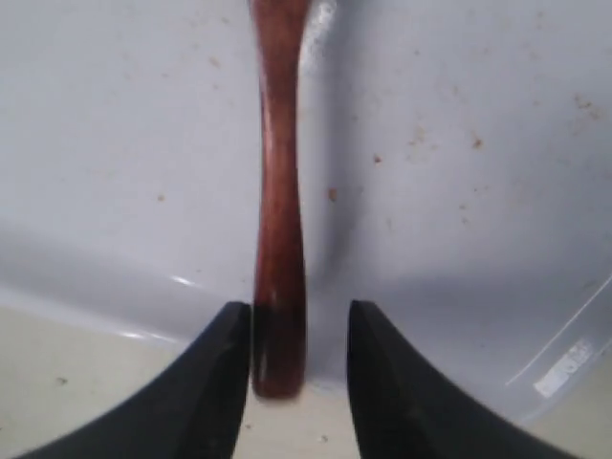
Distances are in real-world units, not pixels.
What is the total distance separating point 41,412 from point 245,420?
2.60 inches

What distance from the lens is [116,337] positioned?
0.143m

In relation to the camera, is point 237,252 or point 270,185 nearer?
point 270,185

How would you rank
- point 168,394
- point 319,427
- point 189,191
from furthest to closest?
point 319,427 > point 189,191 > point 168,394

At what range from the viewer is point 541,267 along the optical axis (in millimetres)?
158

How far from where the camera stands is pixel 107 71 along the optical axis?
0.351 feet

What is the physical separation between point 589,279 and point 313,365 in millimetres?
100

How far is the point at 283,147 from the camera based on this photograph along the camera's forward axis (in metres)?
0.106

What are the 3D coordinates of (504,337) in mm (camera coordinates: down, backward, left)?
(46, -170, -72)

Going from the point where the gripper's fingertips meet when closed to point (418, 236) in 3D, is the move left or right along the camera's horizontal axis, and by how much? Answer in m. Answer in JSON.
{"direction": "right", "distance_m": 0.035}

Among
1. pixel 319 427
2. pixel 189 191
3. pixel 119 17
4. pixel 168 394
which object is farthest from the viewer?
pixel 319 427

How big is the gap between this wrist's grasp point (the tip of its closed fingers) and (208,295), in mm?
35

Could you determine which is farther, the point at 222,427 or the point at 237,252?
the point at 237,252

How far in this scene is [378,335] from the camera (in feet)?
0.318

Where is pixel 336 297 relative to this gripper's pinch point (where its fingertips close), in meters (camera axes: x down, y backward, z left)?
(-0.004, -0.029, -0.010)

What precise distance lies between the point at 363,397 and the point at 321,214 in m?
0.052

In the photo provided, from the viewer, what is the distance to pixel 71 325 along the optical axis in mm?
139

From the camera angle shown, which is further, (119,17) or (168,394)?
(119,17)

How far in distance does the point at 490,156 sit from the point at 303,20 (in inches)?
2.59

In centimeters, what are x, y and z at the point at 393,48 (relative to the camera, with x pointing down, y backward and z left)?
(-3.9, -11.6, -2.2)

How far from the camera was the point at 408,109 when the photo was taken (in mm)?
124

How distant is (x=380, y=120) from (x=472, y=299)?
74 millimetres

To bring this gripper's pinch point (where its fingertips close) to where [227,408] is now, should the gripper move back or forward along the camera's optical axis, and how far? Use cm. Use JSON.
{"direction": "back", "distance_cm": 3.5}

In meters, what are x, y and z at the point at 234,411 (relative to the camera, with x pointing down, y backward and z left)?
(0.040, -0.093, 0.014)

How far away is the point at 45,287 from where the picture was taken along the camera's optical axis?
12.6 centimetres

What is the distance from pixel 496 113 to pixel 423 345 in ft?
0.273

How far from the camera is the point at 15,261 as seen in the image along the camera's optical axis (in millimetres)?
122
